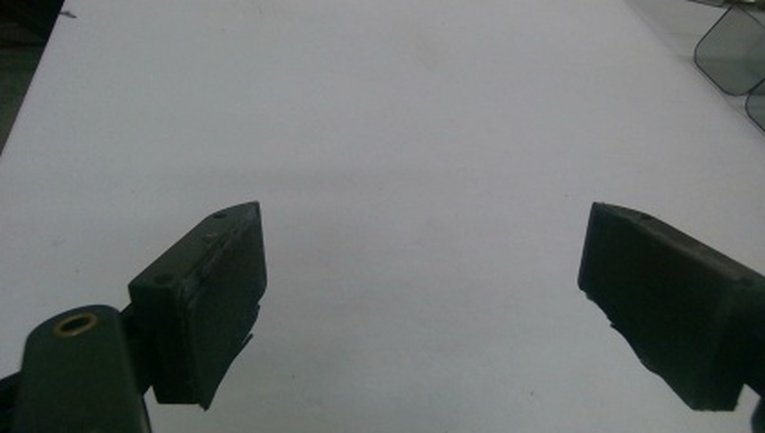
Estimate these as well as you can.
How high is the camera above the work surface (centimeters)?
roughly 13.9 cm
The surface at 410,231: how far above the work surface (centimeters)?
roughly 0.0 cm
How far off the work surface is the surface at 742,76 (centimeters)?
roughly 1.6 cm
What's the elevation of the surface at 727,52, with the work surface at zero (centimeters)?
roughly 2.0 cm
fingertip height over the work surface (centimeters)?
roughly 4.5 cm
